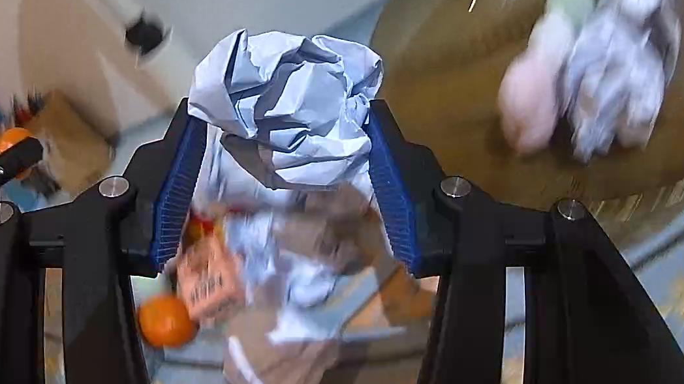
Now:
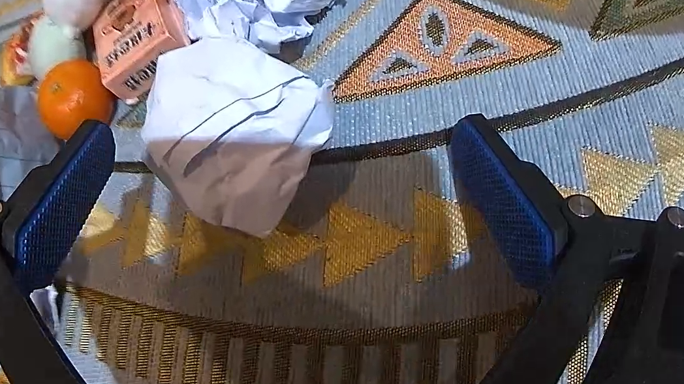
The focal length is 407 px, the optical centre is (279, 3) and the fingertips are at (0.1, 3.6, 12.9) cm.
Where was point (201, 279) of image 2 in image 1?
out of view
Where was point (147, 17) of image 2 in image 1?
[218, 269]
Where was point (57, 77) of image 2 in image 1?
[153, 307]
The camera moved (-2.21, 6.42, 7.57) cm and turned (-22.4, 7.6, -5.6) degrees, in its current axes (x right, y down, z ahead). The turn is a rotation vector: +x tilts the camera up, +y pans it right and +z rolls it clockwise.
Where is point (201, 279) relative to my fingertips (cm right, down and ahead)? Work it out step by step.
Same point in image 1: out of view, so can't triangulate
Depth ~ 11.2 cm
Right of the camera ~ -2.6 cm
Down from the camera ~ 9.3 cm
Offset = (right, down, depth) - fingertips = (-2.6, 9.3, 11.2) - (0.1, 3.6, 12.9) = (-2.7, 5.7, -1.7) cm
Between the fingers? no
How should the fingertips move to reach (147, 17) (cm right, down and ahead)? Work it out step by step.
Same point in image 1: (218, 269)
Lens distortion: too large to triangulate
Depth ~ 18.2 cm
Right of the camera ~ -6.1 cm
Down from the camera ~ 0.6 cm
Offset = (right, down, depth) - fingertips = (-6.1, 0.6, 18.2) - (0.1, 3.6, 12.9) = (-6.2, -3.0, 5.3) cm
Between the fingers? no
